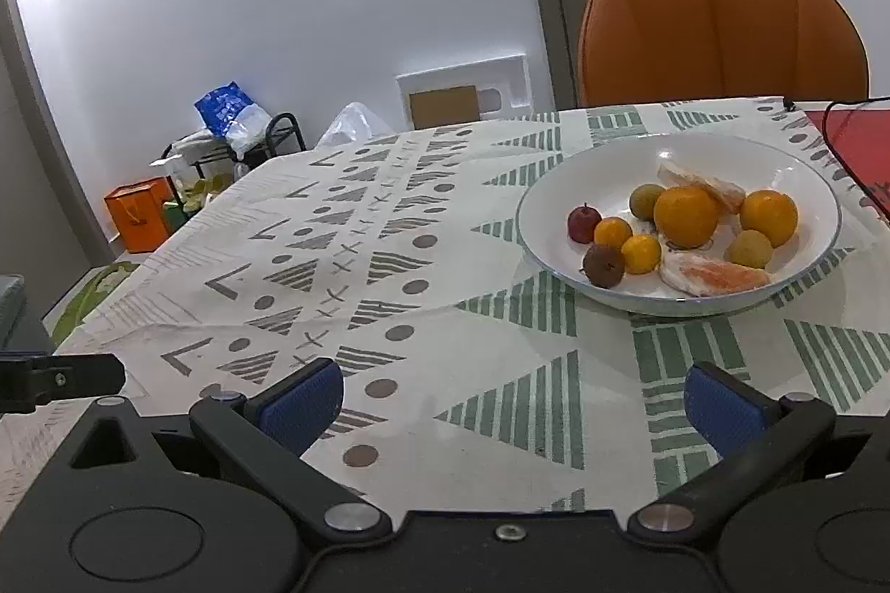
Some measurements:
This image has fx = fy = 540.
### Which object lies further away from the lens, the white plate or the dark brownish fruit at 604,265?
the white plate

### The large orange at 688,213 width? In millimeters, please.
about 41 millimetres

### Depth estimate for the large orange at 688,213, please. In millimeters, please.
about 319 millimetres

